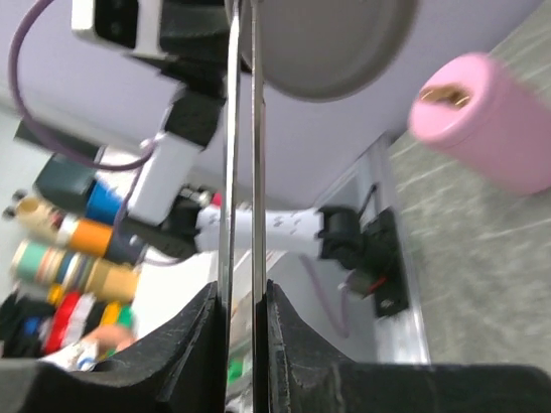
1. From the wrist camera view, how far is the tall pink cup from the fingertips?
The tall pink cup lies roughly 39.0cm from the fingertips.
2. From the wrist camera view, how far is the lid @ (441, 123) from the fingertips?
The lid @ (441, 123) lies roughly 38.6cm from the fingertips.
